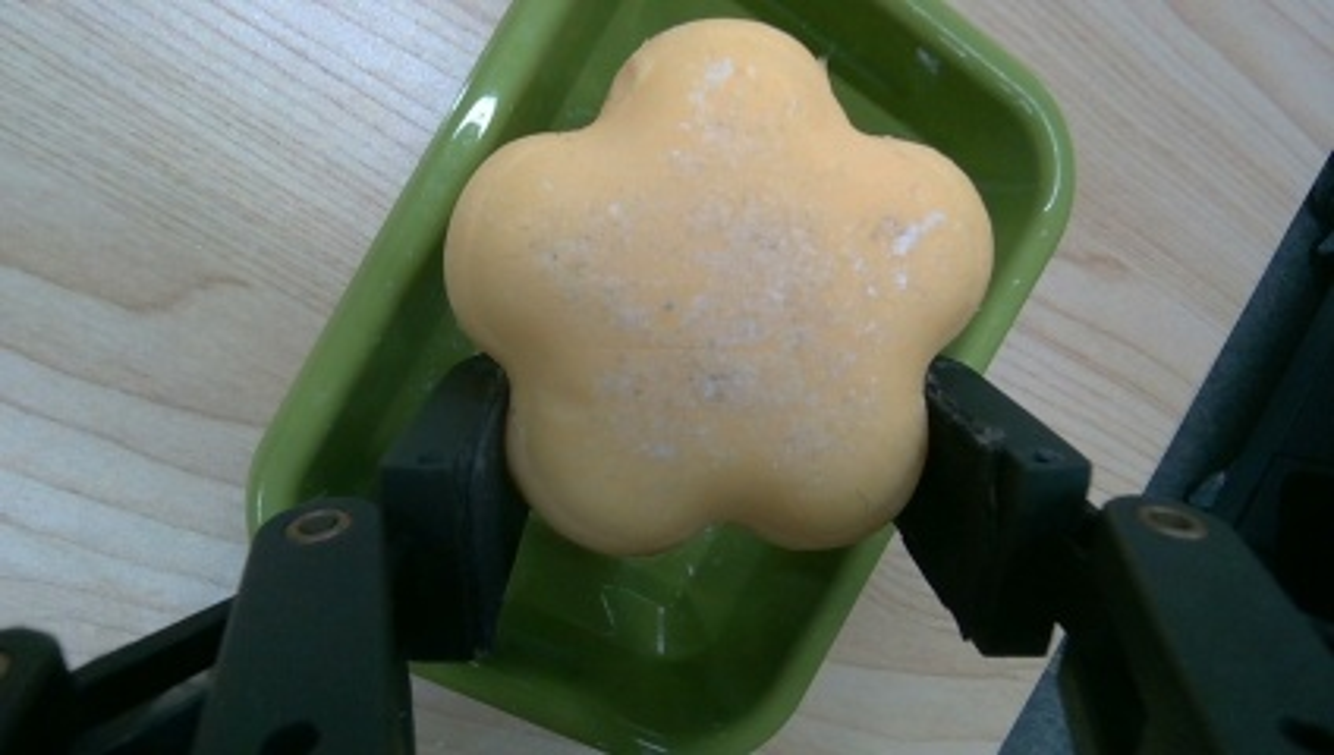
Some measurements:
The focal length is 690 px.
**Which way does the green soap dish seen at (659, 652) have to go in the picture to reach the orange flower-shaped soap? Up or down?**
Up

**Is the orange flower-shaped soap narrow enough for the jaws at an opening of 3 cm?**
No

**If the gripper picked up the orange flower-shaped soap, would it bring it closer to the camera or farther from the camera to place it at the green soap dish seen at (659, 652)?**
Farther

